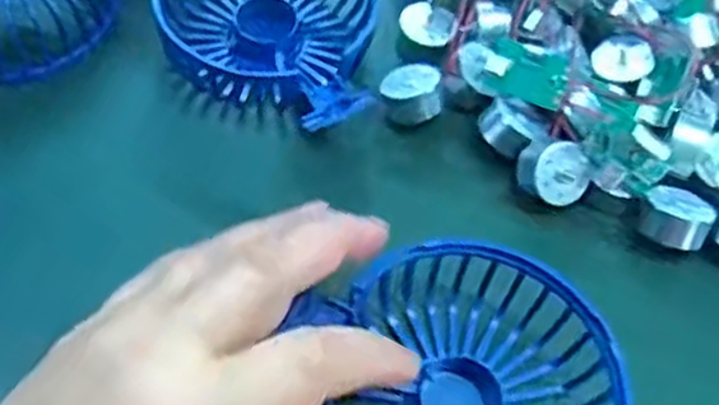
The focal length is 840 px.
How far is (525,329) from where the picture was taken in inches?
11.64

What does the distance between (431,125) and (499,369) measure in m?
0.10

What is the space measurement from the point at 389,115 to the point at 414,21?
4.8cm

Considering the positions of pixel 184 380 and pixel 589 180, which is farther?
pixel 589 180

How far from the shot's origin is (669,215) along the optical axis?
0.31m

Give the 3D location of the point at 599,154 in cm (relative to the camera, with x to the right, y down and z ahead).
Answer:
(8.6, -1.8, 31.5)

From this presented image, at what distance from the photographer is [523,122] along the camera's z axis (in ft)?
1.07

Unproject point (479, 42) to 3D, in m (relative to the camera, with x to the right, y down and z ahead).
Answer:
(0.047, -0.064, 0.339)

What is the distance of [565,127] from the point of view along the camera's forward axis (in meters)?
0.32

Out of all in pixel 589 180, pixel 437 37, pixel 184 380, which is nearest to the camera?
pixel 184 380

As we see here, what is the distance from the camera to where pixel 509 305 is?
29.6 centimetres

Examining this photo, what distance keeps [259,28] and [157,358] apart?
0.18 metres

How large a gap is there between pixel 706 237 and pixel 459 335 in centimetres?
9.8

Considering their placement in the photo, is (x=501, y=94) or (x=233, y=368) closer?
(x=233, y=368)

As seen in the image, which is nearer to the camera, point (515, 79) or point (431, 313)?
point (431, 313)

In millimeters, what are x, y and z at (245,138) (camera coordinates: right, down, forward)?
(-46, -26, 339)

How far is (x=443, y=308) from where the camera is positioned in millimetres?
297

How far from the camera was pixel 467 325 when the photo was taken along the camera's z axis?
0.970 ft

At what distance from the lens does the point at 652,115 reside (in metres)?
0.33

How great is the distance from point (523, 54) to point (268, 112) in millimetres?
101

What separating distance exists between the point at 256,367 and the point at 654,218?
16.9cm

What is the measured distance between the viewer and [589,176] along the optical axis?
317 millimetres

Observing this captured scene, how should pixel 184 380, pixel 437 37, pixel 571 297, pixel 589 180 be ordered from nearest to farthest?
pixel 184 380 → pixel 571 297 → pixel 589 180 → pixel 437 37
